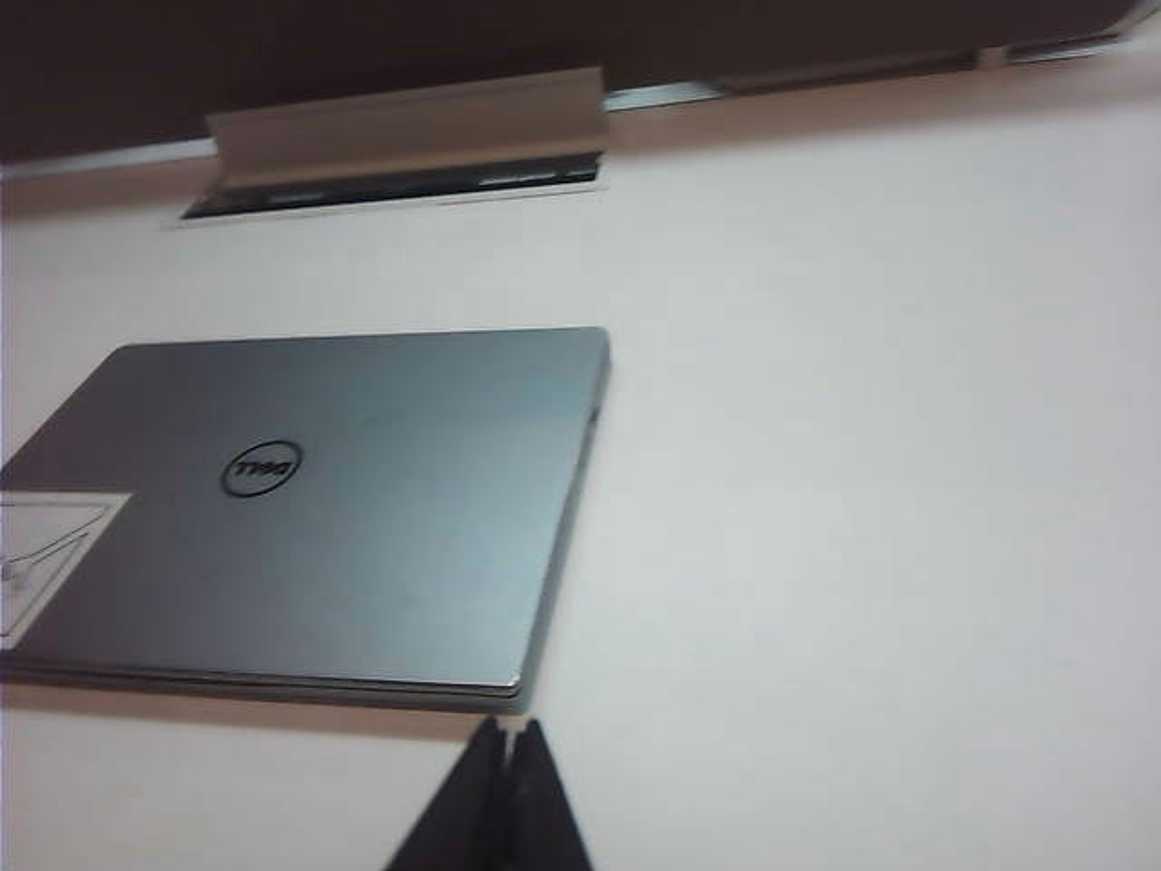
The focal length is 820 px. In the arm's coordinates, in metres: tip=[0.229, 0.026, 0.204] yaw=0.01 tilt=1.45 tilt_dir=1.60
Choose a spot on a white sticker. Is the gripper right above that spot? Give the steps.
White sticker: at (49, 530)
Going straight down, the gripper lands: below the picture
Gap right in the picture ≈ -0.289 m
Gap up in the picture ≈ 0.232 m
Picture right, in the arm's axes = (cos(yaw), sin(yaw)) = (cos(0.01), sin(0.01)) = (1.000, 0.010)
Picture up, in the arm's axes = (-sin(yaw), cos(yaw)) = (-0.010, 1.000)
Move = gap right * picture right + gap up * picture up = -0.289 * (1.000, 0.010) + 0.232 * (-0.010, 1.000) = (-0.291, 0.229) m
Goal = tip + move = (0.229, 0.026) + (-0.291, 0.229) = (-0.062, 0.255) m
Distance to move = sqrt((-0.291)^2 + 0.229^2) = 0.370 m
Lined up (within 0.02 m)? 0.370 >= 0.02, so no
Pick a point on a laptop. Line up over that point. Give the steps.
Laptop: at (256, 518)
Going straight down, the gripper lands: below the picture
Gap right in the picture ≈ -0.179 m
Gap up in the picture ≈ 0.227 m
Picture right, in the arm's axes = (cos(yaw), sin(yaw)) = (cos(0.01), sin(0.01)) = (1.000, 0.010)
Picture up, in the arm's axes = (-sin(yaw), cos(yaw)) = (-0.010, 1.000)
Move = gap right * picture right + gap up * picture up = -0.179 * (1.000, 0.010) + 0.227 * (-0.010, 1.000) = (-0.181, 0.225) m
Goal = tip + move = (0.229, 0.026) + (-0.181, 0.225) = (0.048, 0.251) m
Distance to move = sqrt((-0.181)^2 + 0.225^2) = 0.289 m
Lined up before moving (within 0.02 m)? 0.289 >= 0.02, so no
